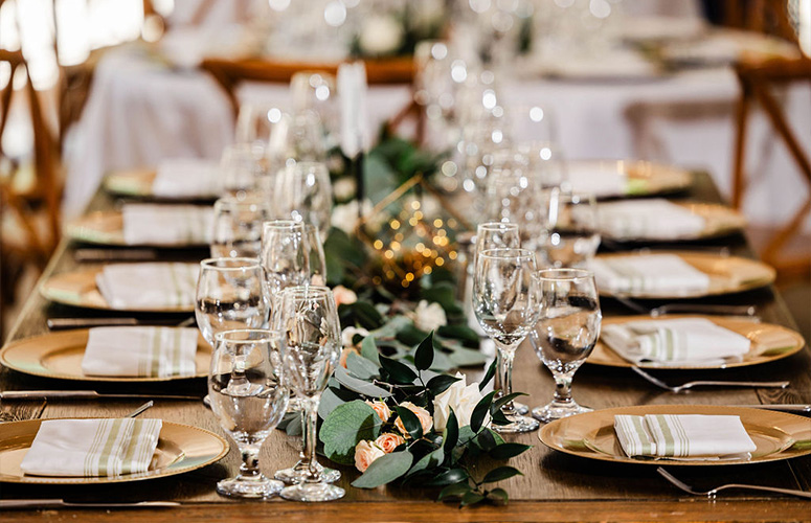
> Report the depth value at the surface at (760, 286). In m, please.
about 2.8 m
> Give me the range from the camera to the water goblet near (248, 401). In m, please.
about 1.9 m
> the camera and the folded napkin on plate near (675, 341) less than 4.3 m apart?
yep
